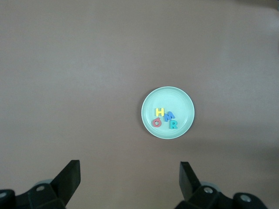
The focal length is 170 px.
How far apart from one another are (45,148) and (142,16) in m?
0.641

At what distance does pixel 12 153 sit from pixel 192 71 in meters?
0.788

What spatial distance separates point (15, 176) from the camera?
26.88 inches

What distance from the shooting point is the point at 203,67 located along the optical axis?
64.7cm

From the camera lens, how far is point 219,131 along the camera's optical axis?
26.09 inches

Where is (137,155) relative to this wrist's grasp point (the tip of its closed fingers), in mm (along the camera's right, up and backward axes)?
(-1, -133, -509)

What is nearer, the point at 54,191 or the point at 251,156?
the point at 54,191

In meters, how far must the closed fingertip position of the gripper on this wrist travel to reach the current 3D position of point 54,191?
0.075

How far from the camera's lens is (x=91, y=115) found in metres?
0.664

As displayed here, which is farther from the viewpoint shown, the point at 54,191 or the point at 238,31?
the point at 238,31

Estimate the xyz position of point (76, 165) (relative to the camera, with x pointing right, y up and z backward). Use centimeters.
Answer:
(-5.4, -4.9, -14.0)

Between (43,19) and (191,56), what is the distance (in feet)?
1.914

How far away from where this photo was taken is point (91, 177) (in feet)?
2.234

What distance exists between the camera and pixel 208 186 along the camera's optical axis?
0.109 m

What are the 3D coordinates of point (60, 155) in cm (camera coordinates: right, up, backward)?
(-32.2, -19.9, -67.6)

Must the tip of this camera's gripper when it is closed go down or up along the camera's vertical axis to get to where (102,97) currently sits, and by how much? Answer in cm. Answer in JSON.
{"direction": "up", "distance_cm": 9.9}

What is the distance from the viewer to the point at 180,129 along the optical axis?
65.0 cm

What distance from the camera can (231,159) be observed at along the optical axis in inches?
26.37

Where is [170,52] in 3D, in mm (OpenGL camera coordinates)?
(114, 206, -644)

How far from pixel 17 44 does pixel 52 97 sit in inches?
9.59

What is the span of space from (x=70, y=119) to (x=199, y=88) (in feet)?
1.701

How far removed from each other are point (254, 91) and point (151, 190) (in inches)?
22.21

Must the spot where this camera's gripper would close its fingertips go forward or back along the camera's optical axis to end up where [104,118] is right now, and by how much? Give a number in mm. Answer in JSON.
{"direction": "forward", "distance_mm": 500}

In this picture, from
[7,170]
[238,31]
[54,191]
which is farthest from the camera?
[7,170]

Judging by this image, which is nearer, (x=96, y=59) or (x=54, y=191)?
(x=54, y=191)

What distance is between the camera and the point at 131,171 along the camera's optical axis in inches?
26.68

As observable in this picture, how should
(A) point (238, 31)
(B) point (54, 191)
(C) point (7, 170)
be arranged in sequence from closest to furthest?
(B) point (54, 191) → (A) point (238, 31) → (C) point (7, 170)
